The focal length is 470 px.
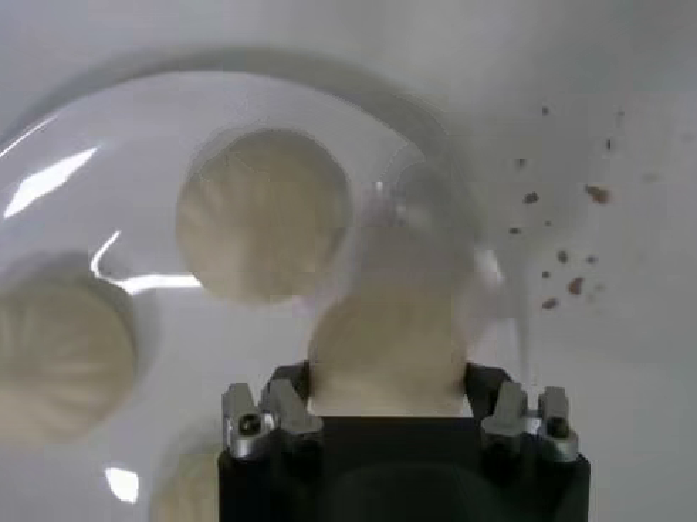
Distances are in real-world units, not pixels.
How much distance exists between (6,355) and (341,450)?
168 millimetres

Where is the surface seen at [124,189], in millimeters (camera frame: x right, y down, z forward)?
(-117, -37, 249)

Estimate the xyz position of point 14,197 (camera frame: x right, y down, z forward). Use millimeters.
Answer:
(-166, -31, 239)

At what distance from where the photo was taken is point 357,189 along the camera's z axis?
25.5cm

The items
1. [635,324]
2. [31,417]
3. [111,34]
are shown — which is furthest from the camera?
[635,324]

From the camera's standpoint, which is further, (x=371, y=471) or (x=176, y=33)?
(x=176, y=33)

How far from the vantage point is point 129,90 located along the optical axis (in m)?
0.230

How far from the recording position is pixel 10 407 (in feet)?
0.710

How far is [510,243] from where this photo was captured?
0.272 m

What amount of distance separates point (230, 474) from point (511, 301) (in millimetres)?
194

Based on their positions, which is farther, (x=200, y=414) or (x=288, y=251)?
(x=200, y=414)

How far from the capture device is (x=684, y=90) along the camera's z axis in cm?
27.0

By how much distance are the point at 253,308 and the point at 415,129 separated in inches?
5.32

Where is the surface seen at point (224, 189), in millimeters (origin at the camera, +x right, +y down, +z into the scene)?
(-60, -35, 233)

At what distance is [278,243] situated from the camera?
0.236m

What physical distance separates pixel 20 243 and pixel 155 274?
6.7 centimetres

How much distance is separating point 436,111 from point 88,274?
0.688 feet

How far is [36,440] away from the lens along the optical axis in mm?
224

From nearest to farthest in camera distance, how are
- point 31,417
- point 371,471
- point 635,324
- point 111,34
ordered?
point 371,471 → point 31,417 → point 111,34 → point 635,324

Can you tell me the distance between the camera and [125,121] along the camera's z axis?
23.6cm

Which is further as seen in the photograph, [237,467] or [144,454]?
[144,454]

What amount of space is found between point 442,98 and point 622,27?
114mm

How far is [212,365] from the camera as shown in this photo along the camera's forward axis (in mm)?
267
